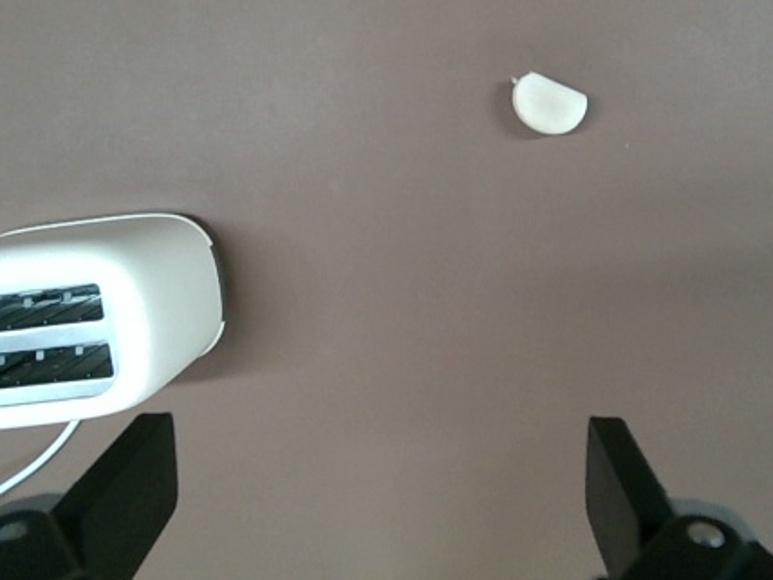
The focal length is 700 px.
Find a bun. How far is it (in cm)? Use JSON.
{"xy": [549, 105], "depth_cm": 59.7}
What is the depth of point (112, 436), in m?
0.65
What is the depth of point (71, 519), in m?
0.12
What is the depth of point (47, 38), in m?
0.63
